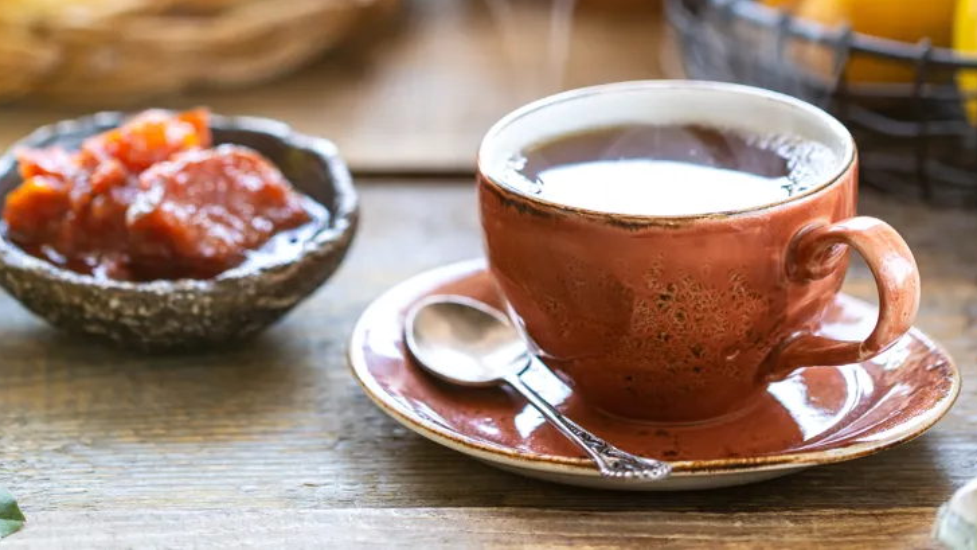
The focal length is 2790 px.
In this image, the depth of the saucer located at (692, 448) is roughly 27.9 inches.
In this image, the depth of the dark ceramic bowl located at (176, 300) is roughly 30.0 inches.
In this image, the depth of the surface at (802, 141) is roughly 29.0 inches.
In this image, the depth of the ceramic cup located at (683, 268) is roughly 27.1 inches.
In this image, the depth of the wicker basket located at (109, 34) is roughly 38.3 inches.
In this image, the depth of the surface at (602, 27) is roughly 42.8 inches.
